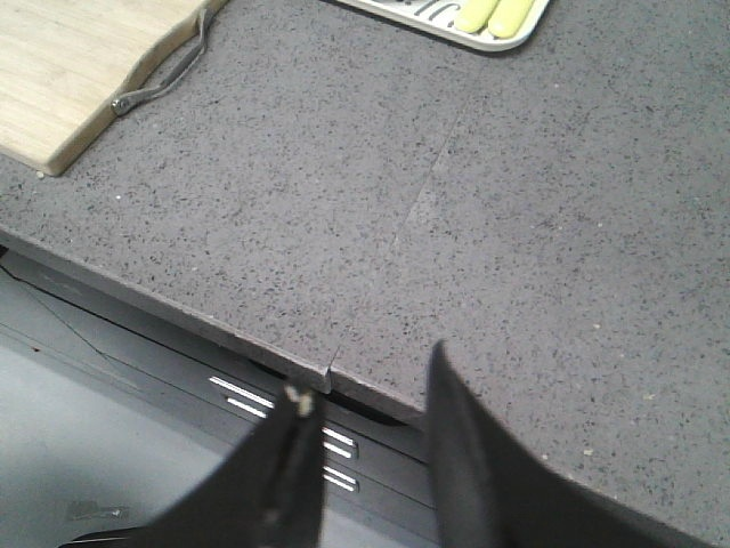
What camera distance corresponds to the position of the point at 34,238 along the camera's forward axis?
35.4 cm

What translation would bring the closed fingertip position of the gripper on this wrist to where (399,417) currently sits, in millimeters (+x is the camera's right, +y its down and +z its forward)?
(19, 57, 203)

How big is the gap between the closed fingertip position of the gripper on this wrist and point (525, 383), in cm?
21.3

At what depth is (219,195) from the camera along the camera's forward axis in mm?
370

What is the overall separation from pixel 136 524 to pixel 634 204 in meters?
1.04

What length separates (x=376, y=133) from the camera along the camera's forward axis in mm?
397

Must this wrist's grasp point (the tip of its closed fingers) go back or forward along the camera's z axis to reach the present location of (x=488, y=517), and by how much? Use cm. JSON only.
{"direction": "back", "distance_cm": 5.0}

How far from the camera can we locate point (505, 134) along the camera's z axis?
0.40m

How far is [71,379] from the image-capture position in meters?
1.18

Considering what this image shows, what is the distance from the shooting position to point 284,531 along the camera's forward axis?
0.07m

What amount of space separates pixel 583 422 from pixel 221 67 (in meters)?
0.35

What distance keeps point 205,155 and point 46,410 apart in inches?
39.46

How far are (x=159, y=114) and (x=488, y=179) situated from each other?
0.24 metres

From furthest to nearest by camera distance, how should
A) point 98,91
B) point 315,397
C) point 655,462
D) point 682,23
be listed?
1. point 682,23
2. point 98,91
3. point 655,462
4. point 315,397

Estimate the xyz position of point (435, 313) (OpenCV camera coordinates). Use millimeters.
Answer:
(43, 31, 329)

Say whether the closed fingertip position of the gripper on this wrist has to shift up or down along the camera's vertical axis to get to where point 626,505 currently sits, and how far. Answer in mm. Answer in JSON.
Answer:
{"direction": "down", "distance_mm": 88}

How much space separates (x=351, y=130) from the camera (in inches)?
15.66

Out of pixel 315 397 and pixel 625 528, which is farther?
pixel 315 397

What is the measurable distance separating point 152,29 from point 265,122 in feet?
0.40

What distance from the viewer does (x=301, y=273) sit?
0.34 metres

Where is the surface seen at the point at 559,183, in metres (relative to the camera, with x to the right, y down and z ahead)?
(0.132, -0.052, 0.376)

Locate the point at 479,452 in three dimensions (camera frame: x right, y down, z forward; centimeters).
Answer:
(1.7, 2.8, 8.1)

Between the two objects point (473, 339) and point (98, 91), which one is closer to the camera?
point (473, 339)

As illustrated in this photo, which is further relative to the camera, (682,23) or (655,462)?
(682,23)

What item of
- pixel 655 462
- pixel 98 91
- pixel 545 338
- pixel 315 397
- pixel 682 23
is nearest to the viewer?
pixel 315 397

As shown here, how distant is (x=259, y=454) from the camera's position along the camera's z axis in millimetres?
82

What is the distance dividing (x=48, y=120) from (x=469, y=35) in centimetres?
30.6
